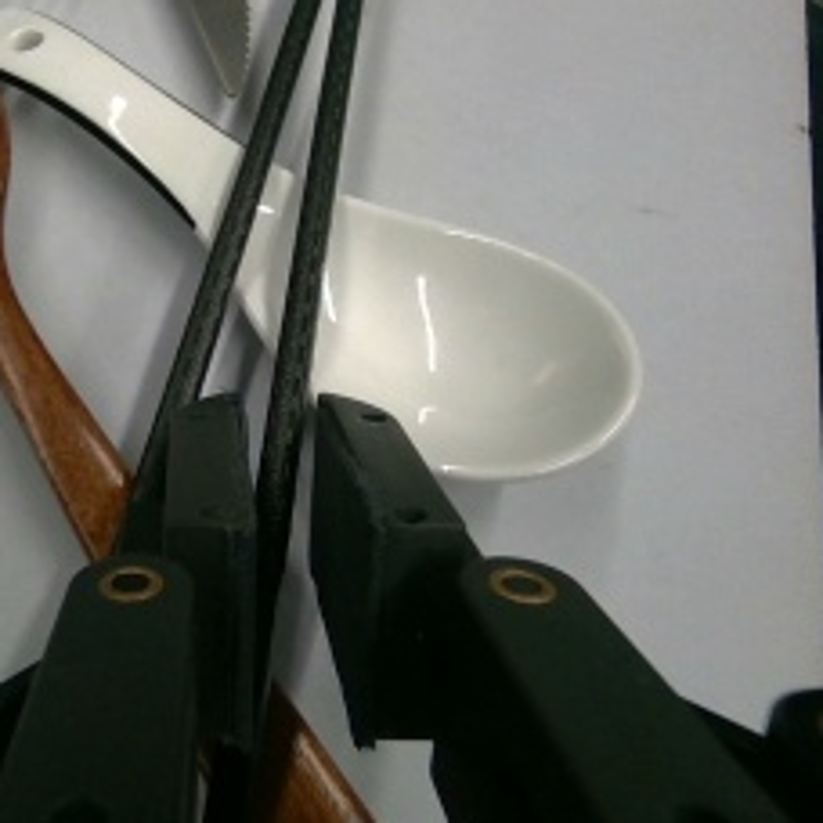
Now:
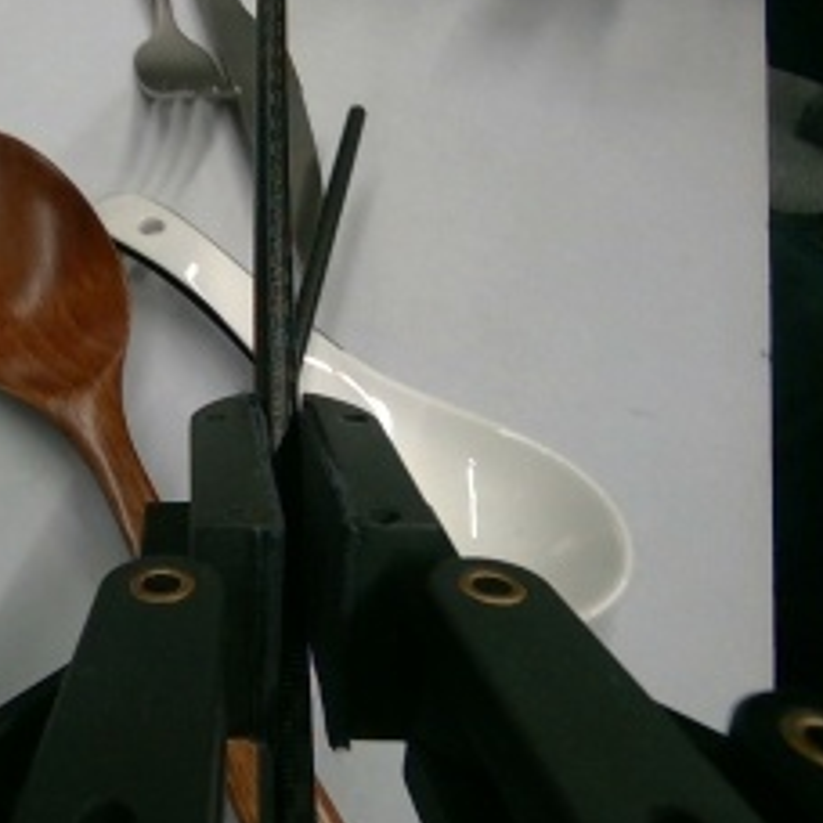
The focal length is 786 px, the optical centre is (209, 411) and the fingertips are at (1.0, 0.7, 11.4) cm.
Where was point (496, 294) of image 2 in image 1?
[467, 87]
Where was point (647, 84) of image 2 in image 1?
out of view
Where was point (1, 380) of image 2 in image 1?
out of view
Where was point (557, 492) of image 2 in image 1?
[549, 312]
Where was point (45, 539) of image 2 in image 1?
out of view
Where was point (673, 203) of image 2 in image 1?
out of view
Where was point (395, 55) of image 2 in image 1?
out of view
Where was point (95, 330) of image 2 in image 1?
out of view
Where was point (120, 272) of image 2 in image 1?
out of view
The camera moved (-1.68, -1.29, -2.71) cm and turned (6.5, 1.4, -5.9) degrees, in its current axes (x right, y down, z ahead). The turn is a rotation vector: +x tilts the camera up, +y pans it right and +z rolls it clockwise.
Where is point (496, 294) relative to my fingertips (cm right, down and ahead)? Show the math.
Same point in image 1: (467, 87)
Lens distortion: small
Corrected for the turn = (467, 87) rotated by (-6.5, -1.4, 5.9) degrees = (463, 215)
Disparity in y = 215 − 294 = -79 px
Pixels from centre = 215 − 411 = -196 px
Depth = (focal length × move down − pixels from centre × move ahead) ÷ disparity = (786 × (-1.29) − (-196) × (-2.71)) ÷ (-79) = (-1013.94 − 531.16) ÷ (-79) = -1545.1 ÷ (-79) = 19.6 cm
Right of the camera = (x − centre x) × depth ÷ focal length = (496 − 209) × 19.6 ÷ 786 = 7.2 cm
Down from the camera = (y − centre y) × depth ÷ focal length = (294 − 411) × 19.6 ÷ 786 = -2.9 cm
From the fingertips = (right, down, depth) − fingertips = (7.2, -2.9, 19.6) − (1.0, 0.7, 11.4) = (6.2, -3.6, 8.2) cm
Between the fingers? no
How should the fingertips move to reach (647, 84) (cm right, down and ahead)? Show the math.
Same point in image 1: out of view, so can't triangulate
Depth by eye ≈ 25.1 cm
Right of the camera = (x − centre x) × depth ÷ focal length = (647 − 209) × 25.1 ÷ 786 = 14.0 cm
Down from the camera = (y − centre y) × depth ÷ focal length = (84 − 411) × 25.1 ÷ 786 = -10.4 cm
From the fingertips = (right, down, depth) − fingertips = (14.0, -10.4, 25.1) − (1.0, 0.7, 11.4) = (13.0, -11.1, 13.7) cm
Between the fingers? no
